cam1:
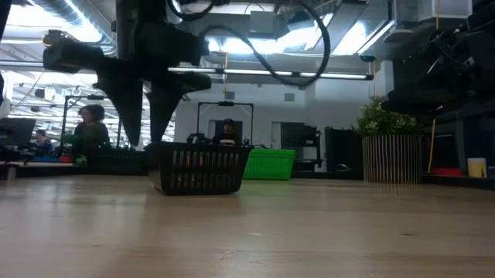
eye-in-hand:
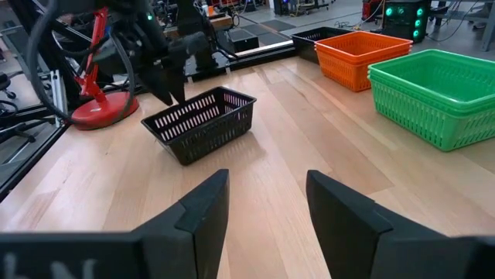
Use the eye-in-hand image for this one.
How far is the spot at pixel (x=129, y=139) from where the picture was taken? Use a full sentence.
The distance from the camera to the spot at pixel (x=129, y=139) comes out to 46.1 cm.
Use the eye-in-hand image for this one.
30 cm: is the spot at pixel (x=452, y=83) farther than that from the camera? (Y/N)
Y.
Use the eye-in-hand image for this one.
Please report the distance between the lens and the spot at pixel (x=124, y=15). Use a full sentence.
The distance from the camera to the spot at pixel (x=124, y=15) comes out to 33.0 cm.
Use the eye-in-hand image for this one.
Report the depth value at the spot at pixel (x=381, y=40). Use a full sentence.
The spot at pixel (x=381, y=40) has a depth from the camera of 48.4 cm.
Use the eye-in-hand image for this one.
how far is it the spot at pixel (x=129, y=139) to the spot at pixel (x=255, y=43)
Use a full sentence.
Measured in 3D, the distance from the spot at pixel (x=129, y=139) to the spot at pixel (x=255, y=43) is 235.5 cm.
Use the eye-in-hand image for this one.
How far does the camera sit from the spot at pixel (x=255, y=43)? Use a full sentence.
The scene depth at the spot at pixel (x=255, y=43) is 257.4 cm.
